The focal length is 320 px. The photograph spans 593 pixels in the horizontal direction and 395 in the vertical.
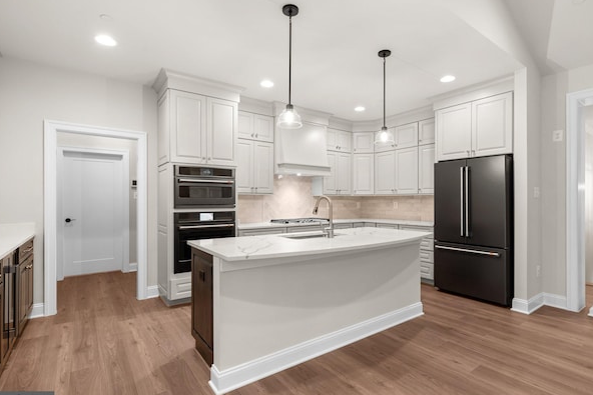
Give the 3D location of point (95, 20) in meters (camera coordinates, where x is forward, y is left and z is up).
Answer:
(2.65, 1.65, 1.46)

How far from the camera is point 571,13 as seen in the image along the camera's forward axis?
114 inches

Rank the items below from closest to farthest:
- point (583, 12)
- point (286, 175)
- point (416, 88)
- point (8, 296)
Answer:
1. point (8, 296)
2. point (583, 12)
3. point (416, 88)
4. point (286, 175)

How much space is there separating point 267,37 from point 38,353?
3288 millimetres

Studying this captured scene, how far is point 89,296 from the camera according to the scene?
4.21 metres

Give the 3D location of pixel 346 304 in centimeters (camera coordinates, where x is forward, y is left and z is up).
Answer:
(272, -43, -93)

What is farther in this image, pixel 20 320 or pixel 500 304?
pixel 500 304

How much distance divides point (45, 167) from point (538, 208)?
18.5 ft

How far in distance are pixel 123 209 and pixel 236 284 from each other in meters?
4.55

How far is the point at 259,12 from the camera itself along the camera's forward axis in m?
2.51

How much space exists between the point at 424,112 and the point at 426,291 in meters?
2.72

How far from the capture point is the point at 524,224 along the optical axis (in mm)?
3454

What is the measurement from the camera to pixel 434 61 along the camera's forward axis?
128 inches

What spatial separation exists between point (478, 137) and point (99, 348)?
180 inches

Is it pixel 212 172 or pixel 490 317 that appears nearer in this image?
pixel 490 317

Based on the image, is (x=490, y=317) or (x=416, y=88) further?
(x=416, y=88)

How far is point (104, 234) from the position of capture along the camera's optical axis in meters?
5.69

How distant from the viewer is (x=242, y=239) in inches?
103

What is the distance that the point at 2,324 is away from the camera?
2185mm

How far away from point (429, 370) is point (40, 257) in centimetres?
397

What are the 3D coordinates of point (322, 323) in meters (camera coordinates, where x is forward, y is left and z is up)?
(2.56, -0.21, -1.03)

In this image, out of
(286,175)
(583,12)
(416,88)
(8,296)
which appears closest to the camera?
(8,296)

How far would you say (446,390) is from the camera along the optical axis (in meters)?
2.04
